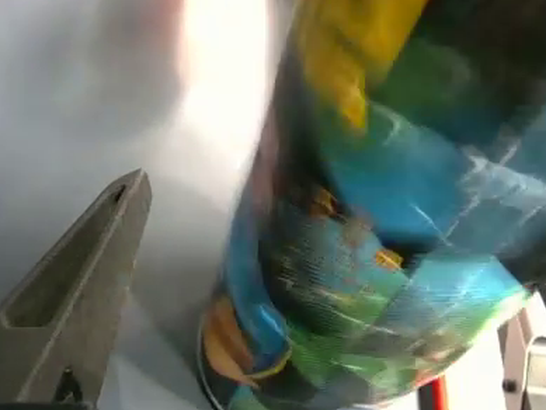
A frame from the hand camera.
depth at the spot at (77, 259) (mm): 95
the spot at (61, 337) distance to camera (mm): 78
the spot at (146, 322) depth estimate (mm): 189
